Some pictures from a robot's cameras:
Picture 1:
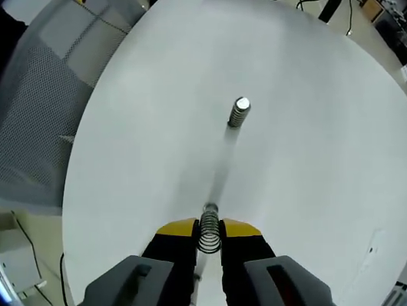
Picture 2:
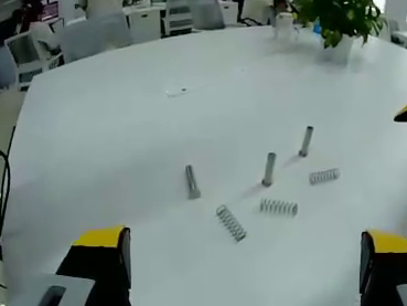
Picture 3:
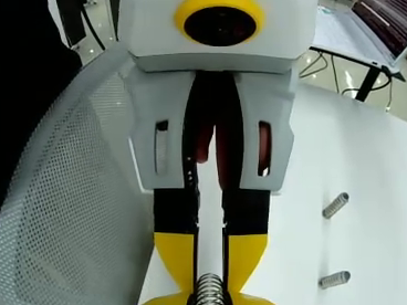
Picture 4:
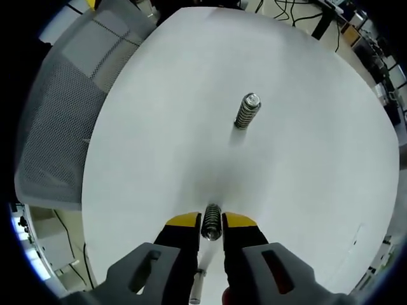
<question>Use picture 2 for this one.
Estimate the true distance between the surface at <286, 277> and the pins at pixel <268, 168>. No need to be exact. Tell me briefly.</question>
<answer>roughly 15 centimeters</answer>
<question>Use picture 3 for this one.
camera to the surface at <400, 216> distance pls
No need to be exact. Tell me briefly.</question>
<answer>I'd say 30 centimeters.</answer>
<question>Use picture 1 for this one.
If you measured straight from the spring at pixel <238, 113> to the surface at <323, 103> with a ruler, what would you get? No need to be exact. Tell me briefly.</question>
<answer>It's about 16 centimeters.</answer>
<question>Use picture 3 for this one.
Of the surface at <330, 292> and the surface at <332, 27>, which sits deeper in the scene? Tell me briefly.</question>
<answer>The surface at <332, 27> lies farther out.</answer>
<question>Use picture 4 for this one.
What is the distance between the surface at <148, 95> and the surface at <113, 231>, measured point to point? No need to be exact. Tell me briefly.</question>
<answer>Best guess: 21 centimeters.</answer>
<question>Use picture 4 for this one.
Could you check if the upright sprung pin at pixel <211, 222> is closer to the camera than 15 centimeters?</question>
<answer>yes</answer>
